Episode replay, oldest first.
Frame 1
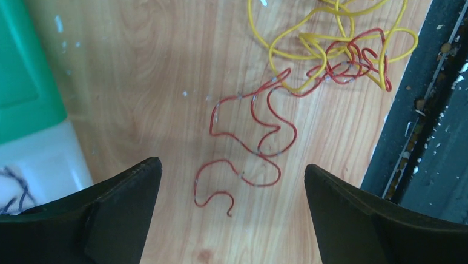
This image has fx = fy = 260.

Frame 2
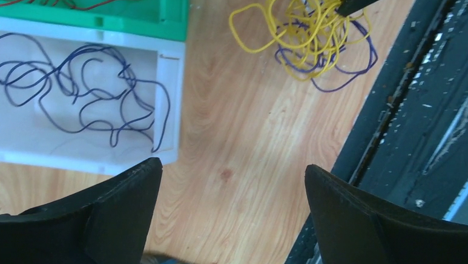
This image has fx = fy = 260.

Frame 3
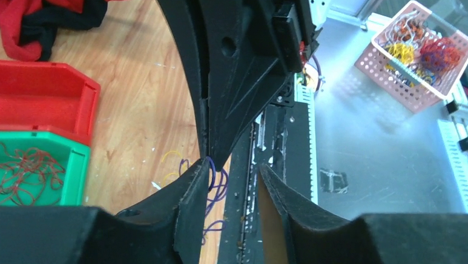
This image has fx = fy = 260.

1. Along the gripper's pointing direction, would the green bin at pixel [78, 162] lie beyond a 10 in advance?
Nope
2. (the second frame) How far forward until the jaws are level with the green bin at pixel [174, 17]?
5.7 in
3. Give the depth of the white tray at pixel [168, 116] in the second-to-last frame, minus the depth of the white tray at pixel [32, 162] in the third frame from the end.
4.9 in
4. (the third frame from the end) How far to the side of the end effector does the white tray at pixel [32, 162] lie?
3.9 in to the left
